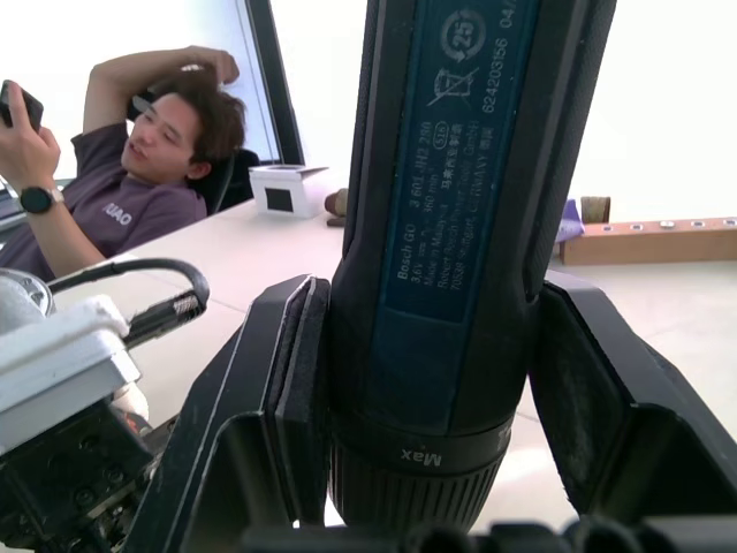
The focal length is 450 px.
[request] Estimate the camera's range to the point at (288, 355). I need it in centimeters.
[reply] 6.7 centimetres
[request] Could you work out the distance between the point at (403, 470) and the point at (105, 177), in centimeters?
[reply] 116.4 centimetres
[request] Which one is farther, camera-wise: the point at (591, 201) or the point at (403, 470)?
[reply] The point at (591, 201)
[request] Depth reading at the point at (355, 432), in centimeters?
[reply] 8.2 centimetres
